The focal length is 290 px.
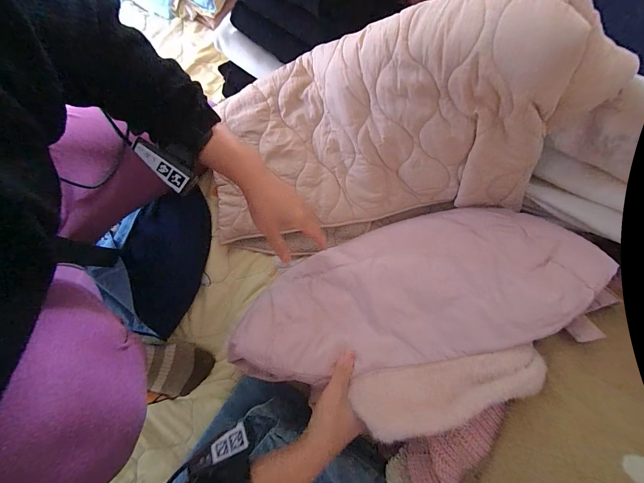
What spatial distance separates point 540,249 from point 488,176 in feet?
0.409

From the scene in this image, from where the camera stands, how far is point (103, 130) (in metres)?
0.427

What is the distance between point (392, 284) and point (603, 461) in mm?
269

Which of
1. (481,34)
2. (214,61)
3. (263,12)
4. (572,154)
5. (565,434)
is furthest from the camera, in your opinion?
(214,61)

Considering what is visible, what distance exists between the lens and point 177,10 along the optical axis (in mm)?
681

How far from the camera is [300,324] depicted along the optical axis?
38.1 centimetres

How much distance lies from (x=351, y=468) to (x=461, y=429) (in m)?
0.200

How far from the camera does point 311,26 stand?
1.623 ft

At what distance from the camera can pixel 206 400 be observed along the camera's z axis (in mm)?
519

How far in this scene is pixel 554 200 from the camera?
426 millimetres

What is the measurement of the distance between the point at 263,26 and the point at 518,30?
41.0 cm

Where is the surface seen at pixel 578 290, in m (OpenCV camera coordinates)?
(0.291, 0.056, 0.325)

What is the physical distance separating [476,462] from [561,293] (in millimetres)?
215

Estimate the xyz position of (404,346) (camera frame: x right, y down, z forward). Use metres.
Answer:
(0.107, 0.136, 0.371)

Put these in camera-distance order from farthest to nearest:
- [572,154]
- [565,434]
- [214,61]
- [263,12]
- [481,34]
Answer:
[214,61], [263,12], [572,154], [565,434], [481,34]

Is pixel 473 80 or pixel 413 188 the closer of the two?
pixel 473 80

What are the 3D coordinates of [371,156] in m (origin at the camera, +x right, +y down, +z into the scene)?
(0.079, -0.135, 0.456)

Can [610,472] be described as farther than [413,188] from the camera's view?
No

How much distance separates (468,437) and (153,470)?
0.494 meters

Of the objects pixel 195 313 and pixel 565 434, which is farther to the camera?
pixel 195 313

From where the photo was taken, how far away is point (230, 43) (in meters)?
0.511

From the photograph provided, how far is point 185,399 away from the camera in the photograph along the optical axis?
0.522 metres

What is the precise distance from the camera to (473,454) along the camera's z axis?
0.325m
